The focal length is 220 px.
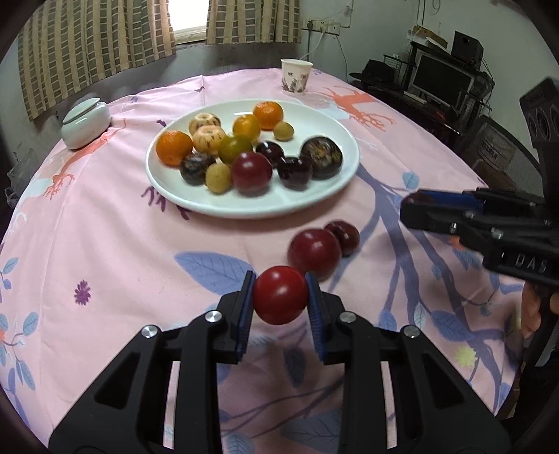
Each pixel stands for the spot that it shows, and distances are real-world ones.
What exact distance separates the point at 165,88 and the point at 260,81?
0.916 ft

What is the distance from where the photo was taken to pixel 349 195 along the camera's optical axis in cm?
22.4

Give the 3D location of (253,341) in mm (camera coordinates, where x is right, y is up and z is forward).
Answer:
(-17, -79, 126)

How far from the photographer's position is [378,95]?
98.6 centimetres

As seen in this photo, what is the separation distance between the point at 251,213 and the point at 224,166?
0.07 metres

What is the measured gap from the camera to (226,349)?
0.07 metres

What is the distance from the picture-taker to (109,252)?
0.16 metres

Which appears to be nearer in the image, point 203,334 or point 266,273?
point 203,334

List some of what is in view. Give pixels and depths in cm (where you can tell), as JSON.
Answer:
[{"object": "white lidded jar", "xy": [86, 122]}, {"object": "dark cherry-like fruit", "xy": [344, 236], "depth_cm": 16.4}, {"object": "paper cup", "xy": [296, 77], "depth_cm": 39.1}, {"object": "small red tomato", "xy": [280, 295], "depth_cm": 9.7}, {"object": "larger red plum", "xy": [314, 253], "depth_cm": 14.0}, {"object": "monitor", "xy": [444, 82]}]

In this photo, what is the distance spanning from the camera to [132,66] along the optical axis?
1.890 feet

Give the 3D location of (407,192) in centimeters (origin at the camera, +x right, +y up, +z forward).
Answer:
(16.0, 3.6, 23.3)

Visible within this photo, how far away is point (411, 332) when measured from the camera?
6.2cm

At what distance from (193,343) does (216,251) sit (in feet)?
0.38

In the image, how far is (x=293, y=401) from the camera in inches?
3.89

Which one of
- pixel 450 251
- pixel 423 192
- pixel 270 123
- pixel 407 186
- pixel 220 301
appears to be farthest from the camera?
pixel 270 123

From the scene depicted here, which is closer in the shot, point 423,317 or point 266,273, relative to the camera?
point 266,273

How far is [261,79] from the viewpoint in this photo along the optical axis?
50.4 centimetres

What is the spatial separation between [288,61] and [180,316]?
0.52 m
